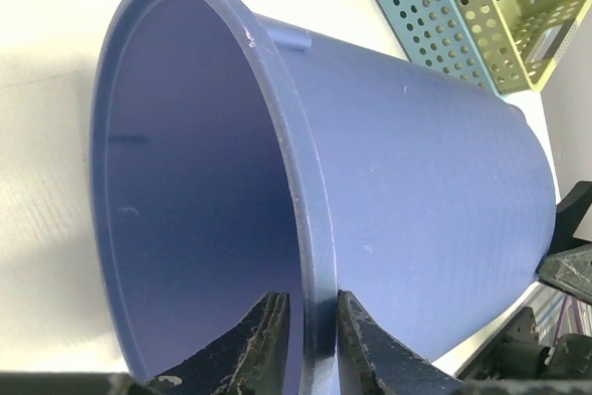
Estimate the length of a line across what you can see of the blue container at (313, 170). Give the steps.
Real size ≈ 23.7 cm
Edges: (91, 177), (490, 320)
Apparent size = √((490 - 91)² + (320 - 177)²) = 424 px
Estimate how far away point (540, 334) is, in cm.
69.8
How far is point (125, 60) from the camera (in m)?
0.202
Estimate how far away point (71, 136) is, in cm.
29.5
